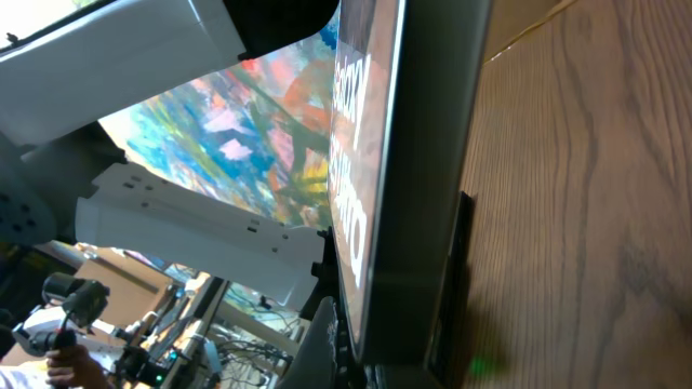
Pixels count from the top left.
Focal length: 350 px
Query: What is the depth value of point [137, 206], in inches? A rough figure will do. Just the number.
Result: 10
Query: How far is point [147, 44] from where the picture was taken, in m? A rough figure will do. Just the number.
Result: 0.20
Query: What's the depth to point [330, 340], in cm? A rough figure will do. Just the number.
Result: 7
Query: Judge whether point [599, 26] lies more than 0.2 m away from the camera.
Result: yes
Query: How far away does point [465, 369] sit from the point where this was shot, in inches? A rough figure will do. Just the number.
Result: 13
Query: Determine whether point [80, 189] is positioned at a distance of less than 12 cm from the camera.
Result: no
